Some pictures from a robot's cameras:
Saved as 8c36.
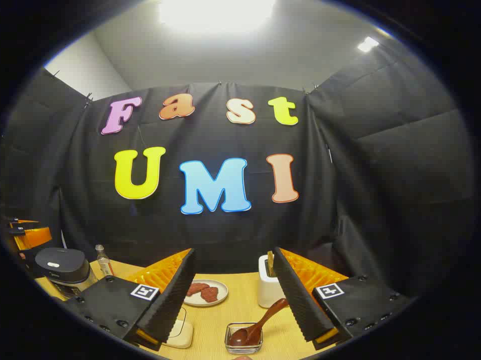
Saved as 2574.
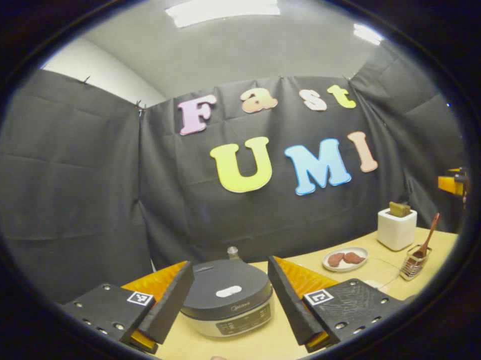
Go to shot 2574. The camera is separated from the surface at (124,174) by 79.8 cm.
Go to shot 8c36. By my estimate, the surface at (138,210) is 70.0 cm from the camera.
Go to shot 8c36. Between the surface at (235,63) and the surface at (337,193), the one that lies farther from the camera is the surface at (235,63).
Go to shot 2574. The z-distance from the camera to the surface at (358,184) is 79.7 cm.
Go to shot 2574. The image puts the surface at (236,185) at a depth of 88.5 cm.
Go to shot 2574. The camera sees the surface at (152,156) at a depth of 94.5 cm.
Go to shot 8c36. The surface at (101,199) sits 64.8 cm from the camera.
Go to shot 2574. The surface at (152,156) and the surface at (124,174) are 23.9 cm apart.
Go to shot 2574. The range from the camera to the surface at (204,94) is 104.3 cm.
